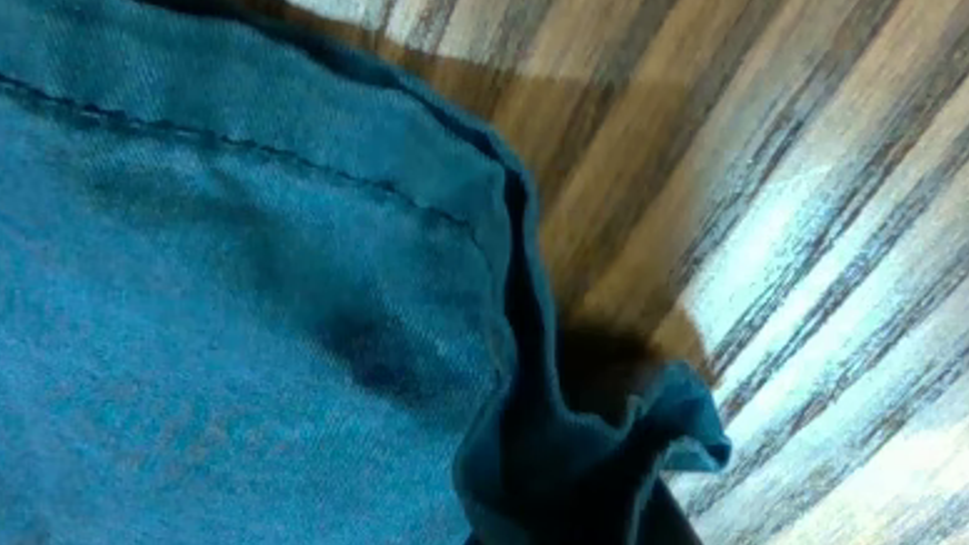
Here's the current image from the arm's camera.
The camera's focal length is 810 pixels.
Q: so is the navy cloth near (186, 406) left of the tool tip or what
Answer yes or no.
A: yes
Q: distance camera the navy cloth near (186, 406)
A: approx. 9.1 cm
